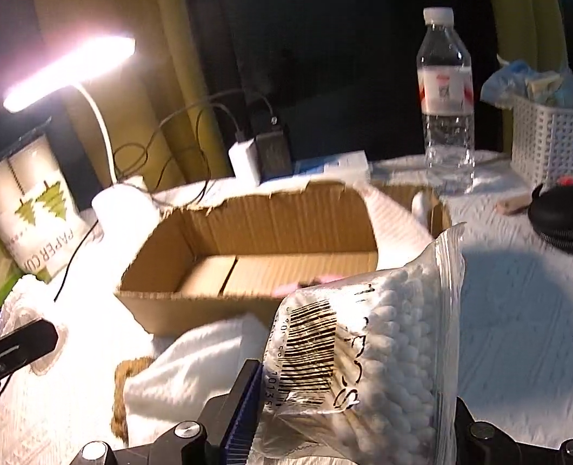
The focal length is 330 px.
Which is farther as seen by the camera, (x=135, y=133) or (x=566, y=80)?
(x=135, y=133)

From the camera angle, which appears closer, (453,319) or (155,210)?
(453,319)

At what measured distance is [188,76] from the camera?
1.850 ft

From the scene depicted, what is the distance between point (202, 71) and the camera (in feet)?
1.951

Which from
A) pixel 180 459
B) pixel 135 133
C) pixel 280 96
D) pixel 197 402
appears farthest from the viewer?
pixel 280 96

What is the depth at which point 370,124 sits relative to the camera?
837mm

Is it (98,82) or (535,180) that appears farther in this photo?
(98,82)

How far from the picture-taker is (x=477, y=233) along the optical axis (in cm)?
29.6

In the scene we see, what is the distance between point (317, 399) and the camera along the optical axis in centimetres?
8.6

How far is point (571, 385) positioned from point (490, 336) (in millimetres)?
73

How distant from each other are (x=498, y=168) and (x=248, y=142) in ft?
1.140

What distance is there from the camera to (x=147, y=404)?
0.595 feet

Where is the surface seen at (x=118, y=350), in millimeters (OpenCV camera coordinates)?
(-169, 108, 283)

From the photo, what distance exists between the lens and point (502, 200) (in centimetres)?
33.4

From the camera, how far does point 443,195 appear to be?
370 millimetres

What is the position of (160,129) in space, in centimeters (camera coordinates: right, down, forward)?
(-25.6, -21.1, 61.6)

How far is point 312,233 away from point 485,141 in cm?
81.8

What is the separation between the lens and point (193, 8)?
0.632 meters

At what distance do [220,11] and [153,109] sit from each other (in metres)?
0.316

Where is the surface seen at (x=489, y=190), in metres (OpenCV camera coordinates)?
(0.246, -0.059, 0.355)

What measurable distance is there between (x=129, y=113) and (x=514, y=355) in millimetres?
666

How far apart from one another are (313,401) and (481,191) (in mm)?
370

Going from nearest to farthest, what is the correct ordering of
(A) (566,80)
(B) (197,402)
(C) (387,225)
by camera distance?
(B) (197,402), (C) (387,225), (A) (566,80)
